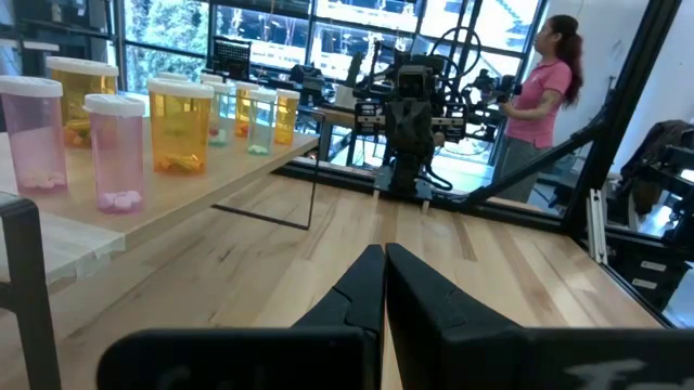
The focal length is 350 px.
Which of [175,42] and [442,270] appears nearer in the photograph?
[442,270]

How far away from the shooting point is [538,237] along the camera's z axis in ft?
2.287

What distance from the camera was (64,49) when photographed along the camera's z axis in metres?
3.261

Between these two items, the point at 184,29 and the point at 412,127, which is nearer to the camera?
the point at 412,127

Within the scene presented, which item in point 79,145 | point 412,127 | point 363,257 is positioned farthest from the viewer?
point 412,127

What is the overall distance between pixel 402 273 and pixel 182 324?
1.000 feet

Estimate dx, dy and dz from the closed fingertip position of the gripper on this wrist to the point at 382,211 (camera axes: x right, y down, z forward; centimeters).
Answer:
(5.1, 0.7, 57.0)

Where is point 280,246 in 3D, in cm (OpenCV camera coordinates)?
(-9.7, 6.7, 48.5)

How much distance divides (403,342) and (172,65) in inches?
181.22

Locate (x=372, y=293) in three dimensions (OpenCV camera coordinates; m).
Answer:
(0.004, 0.019, 0.072)

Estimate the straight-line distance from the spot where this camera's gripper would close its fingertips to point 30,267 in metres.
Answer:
0.138

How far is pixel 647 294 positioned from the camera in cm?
73.4

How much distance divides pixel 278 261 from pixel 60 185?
0.888ft

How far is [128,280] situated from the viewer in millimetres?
363

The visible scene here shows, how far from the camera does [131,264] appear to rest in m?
0.387

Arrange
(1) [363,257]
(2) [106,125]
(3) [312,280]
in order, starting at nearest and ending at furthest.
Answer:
1. (1) [363,257]
2. (2) [106,125]
3. (3) [312,280]

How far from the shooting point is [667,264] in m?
0.716

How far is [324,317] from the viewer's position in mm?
62

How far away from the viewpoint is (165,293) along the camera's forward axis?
35.4cm

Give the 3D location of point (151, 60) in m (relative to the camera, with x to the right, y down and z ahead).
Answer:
(-2.262, -1.569, 3.946)

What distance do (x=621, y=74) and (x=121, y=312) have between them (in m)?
0.850

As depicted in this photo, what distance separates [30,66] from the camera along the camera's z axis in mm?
2847

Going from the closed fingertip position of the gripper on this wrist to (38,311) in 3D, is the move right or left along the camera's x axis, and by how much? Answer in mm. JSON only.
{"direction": "left", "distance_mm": 136}

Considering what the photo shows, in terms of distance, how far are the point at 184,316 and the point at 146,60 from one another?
14.918 feet

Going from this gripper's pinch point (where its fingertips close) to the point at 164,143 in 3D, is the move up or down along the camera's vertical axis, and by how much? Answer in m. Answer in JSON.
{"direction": "up", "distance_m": 0.060}

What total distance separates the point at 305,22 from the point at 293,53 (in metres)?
0.334

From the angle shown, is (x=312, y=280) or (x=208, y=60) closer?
(x=312, y=280)
